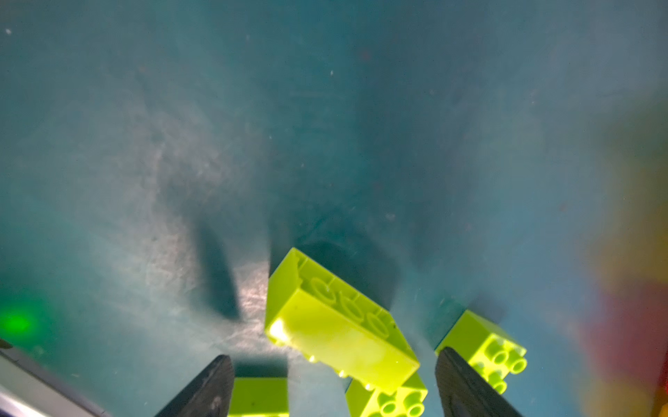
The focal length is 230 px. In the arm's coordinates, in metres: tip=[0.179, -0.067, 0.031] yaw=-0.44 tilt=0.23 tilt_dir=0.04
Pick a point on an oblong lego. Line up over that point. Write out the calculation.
Oblong lego: at (340, 336)
Where the gripper would land: (328, 359)
Error right in the image ≈ 0.003 m
Error up in the image ≈ 0.016 m
Image right, in the arm's axes = (cos(yaw), sin(yaw)) = (cos(-0.44), sin(-0.44)) = (0.905, -0.426)
Image up, in the arm's axes = (-sin(yaw), cos(yaw)) = (0.426, 0.905)
Move = error right · image right + error up · image up = 0.003 · (0.905, -0.426) + 0.016 · (0.426, 0.905) = (0.010, 0.013) m
Target = tip + move = (0.179, -0.067) + (0.010, 0.013) = (0.189, -0.054) m
Length of the move = √(0.010² + 0.013²) = 0.016 m
Lined up already (within 0.02 m)? 0.016 < 0.02, so yes
